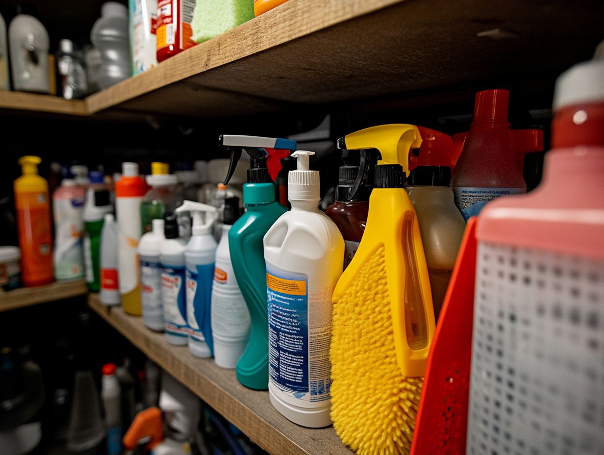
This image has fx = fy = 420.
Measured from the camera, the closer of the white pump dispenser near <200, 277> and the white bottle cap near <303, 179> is the white bottle cap.
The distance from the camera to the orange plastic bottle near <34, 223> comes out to 32.8 inches.
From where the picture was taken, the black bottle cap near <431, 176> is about 15.1 inches away.
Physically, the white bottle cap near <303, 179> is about 1.9 inches in length.
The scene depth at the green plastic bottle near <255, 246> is 18.9 inches.
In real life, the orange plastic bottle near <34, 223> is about 10.1 inches long.
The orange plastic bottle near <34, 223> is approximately 2.6 inches in width.
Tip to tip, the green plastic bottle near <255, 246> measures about 11.3 inches.
